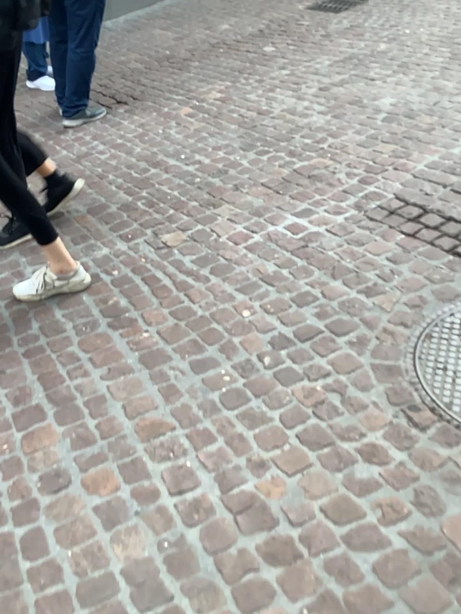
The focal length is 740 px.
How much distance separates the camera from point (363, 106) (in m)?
4.24

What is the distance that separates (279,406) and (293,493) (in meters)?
0.34

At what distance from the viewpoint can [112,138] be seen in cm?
425

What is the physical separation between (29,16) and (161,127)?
220 centimetres

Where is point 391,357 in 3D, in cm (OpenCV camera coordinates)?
(51, 16, 232)

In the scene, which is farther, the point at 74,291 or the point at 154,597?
the point at 74,291

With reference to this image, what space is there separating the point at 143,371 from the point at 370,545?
0.93m

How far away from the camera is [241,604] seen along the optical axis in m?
1.63

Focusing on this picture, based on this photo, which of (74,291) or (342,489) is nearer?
(342,489)

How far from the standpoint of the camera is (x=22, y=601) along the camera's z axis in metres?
1.68

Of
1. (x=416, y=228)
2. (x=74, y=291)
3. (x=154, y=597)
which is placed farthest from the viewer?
(x=416, y=228)

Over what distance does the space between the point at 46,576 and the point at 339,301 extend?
4.42 feet

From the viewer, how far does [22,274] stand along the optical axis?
9.40 feet

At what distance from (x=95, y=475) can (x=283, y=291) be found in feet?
3.35

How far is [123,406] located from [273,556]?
70 centimetres

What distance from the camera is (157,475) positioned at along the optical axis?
77.4 inches

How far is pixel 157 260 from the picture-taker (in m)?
2.96

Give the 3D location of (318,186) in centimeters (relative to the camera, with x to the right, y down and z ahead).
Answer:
(41, -56, 339)

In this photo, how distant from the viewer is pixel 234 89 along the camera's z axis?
4780mm

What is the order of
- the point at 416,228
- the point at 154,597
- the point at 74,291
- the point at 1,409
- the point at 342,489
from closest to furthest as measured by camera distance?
the point at 154,597
the point at 342,489
the point at 1,409
the point at 74,291
the point at 416,228

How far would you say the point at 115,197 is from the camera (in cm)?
351

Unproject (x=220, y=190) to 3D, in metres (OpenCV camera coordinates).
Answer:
(-0.05, -0.55, 3.47)

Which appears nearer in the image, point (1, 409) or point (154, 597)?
point (154, 597)
